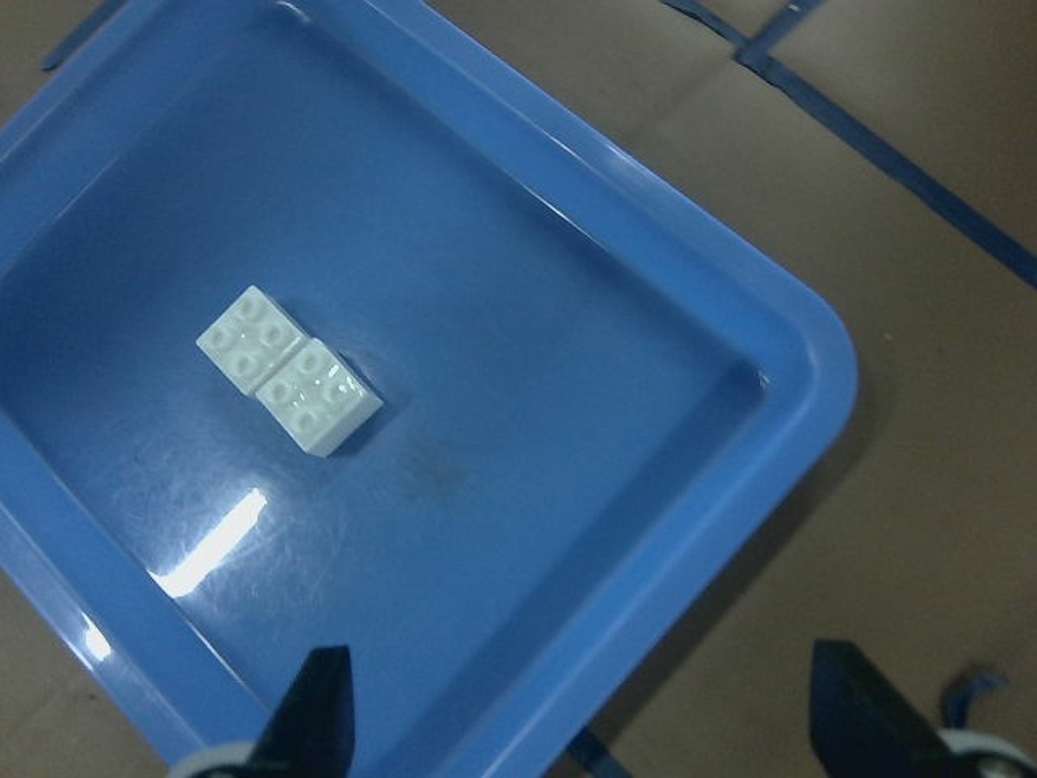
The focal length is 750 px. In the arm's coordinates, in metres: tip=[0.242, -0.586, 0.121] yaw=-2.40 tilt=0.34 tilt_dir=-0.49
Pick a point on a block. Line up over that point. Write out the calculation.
Block: at (315, 396)
Going straight down, the gripper lands at: (593, 626)
Offset right in the picture ≈ -0.103 m
Offset up in the picture ≈ 0.085 m
Picture right, in the arm's axes = (cos(yaw), sin(yaw)) = (cos(-2.40), sin(-2.40)) = (-0.737, -0.675)
Picture up, in the arm's axes = (-sin(yaw), cos(yaw)) = (0.675, -0.737)
Move = offset right × picture right + offset up × picture up = -0.103 × (-0.737, -0.675) + 0.085 × (0.675, -0.737) = (0.133, 0.007) m
New position = tip + move = (0.242, -0.586) + (0.133, 0.007) = (0.375, -0.579) m
Distance to move = √(0.133² + 0.007²) = 0.133 m
Already lined up (within 0.02 m)? 0.133 ≥ 0.02, so no
